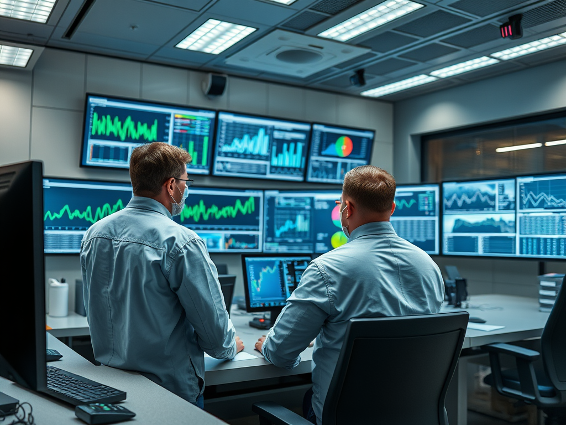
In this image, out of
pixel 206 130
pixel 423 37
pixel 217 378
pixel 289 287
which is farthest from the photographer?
pixel 206 130

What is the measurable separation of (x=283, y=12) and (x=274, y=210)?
1.62 m

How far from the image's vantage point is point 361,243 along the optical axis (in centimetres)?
156

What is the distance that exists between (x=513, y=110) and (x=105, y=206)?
10.4 ft

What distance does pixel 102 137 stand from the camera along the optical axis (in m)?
3.61

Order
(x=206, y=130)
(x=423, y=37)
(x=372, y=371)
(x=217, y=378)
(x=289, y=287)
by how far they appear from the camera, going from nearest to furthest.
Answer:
(x=372, y=371)
(x=217, y=378)
(x=289, y=287)
(x=423, y=37)
(x=206, y=130)

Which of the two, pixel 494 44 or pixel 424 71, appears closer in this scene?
pixel 494 44

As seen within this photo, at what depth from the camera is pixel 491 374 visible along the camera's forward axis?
248cm

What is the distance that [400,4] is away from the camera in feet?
9.23

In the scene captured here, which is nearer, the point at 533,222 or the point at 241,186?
the point at 533,222

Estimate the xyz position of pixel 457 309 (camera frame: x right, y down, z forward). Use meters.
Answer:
(1.07, 0.59, 3.14)

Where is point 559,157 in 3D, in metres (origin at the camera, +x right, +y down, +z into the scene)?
(2.11, -0.42, 3.92)

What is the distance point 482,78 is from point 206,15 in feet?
8.00

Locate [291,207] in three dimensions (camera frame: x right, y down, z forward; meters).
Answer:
(0.06, -0.04, 4.07)

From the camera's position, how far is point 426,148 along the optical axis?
489cm

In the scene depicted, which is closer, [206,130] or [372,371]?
[372,371]

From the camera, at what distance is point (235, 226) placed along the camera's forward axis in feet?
13.2

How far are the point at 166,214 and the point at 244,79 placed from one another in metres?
2.84

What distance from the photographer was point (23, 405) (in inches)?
43.3

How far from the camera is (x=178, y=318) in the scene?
151 centimetres

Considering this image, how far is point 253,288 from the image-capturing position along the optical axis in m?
2.53

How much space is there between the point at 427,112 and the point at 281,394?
10.3 feet

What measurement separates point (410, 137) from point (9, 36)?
3373 mm
